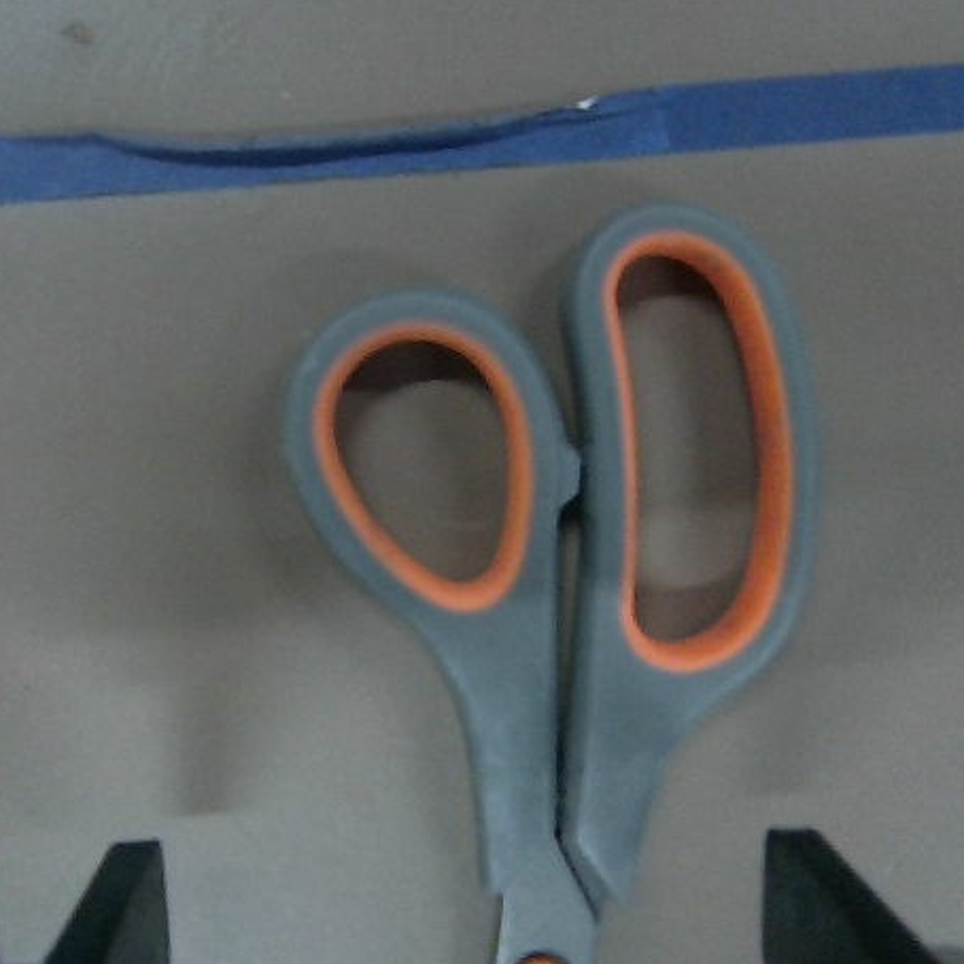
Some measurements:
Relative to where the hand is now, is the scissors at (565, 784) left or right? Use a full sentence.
In the photo, the scissors at (565, 784) are found to the right of the gripper.
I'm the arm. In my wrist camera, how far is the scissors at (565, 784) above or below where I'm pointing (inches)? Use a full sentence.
The gripper-frame vertical offset from the gripper line to the scissors at (565, 784) comes out to 0.6 inches up.
